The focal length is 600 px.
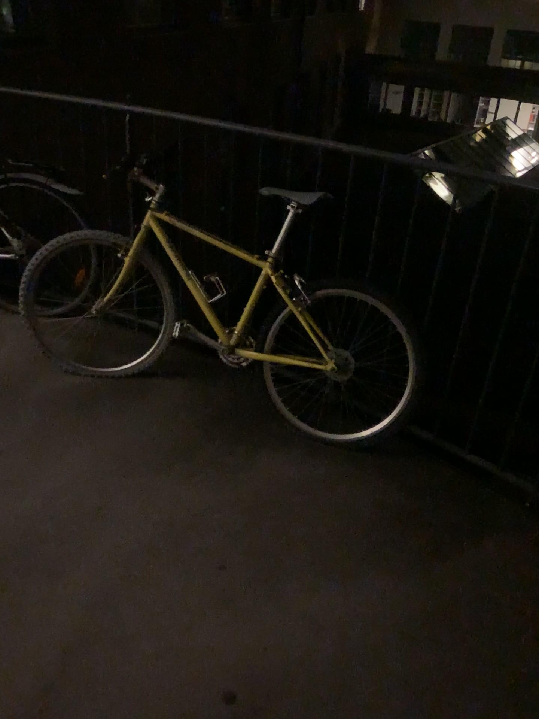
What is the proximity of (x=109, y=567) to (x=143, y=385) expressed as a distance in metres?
0.94

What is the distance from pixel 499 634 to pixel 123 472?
4.12 ft

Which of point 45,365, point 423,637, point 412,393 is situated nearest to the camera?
point 423,637

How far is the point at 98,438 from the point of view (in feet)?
7.28

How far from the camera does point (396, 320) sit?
6.98 ft

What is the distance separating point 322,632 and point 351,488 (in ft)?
1.85

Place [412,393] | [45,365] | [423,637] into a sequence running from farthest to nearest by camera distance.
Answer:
[45,365], [412,393], [423,637]

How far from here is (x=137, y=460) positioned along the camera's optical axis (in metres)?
2.12

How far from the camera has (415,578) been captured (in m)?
1.74

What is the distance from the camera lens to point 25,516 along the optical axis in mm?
1874

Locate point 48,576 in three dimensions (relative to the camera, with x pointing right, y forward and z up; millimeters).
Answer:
(-619, 1689, -629)

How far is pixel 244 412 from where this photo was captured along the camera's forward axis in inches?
94.2

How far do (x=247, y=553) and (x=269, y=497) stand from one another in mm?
249

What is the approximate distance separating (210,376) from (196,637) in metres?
1.23

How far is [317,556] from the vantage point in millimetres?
1795

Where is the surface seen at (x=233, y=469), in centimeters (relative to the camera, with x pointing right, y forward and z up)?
(-12, 212, -41)

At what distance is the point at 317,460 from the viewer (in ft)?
7.14

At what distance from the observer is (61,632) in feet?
5.08

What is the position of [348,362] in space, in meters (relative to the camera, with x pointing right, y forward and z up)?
(0.30, 2.27, -0.04)

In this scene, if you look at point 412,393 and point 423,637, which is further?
point 412,393

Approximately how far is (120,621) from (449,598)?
2.96 ft

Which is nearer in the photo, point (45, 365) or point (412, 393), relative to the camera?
point (412, 393)
